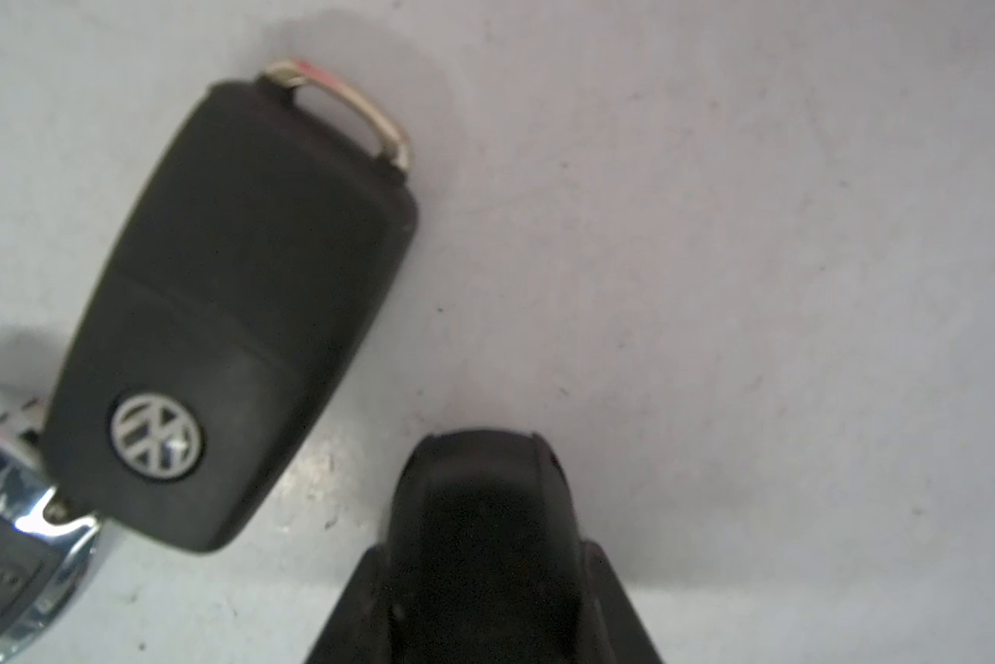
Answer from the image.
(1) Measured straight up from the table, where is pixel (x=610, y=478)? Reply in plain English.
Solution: It's 0 mm up.
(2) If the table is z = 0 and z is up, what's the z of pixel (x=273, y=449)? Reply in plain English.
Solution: Its height is 15 mm.
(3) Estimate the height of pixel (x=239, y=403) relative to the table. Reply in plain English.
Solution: It's 15 mm up.
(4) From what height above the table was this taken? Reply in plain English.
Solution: The camera is at 81 mm.
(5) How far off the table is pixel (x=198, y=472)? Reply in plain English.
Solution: It's 15 mm up.
